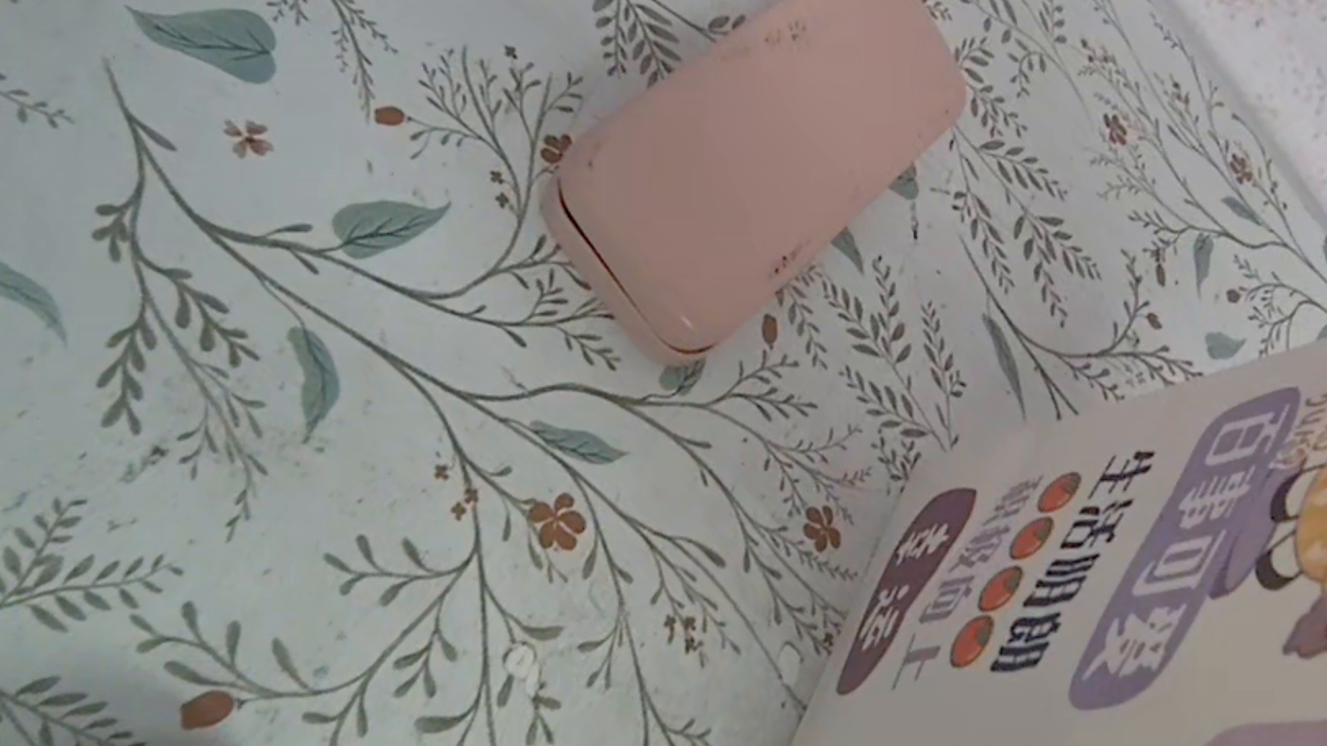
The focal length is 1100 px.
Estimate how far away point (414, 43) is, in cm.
32.0
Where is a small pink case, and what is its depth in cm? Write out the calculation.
Position in the image: (722, 176)
Edges: (693, 61), (831, 238)
Apparent span = sqrt((831 - 693)**2 + (238 - 61)**2) = 224 px
True span ~ 6.6 cm
Depth = focal length * true span / apparent span = 1100 * 6.6 / 224 = 32.4 cm
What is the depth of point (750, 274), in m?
0.331
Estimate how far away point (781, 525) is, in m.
0.350
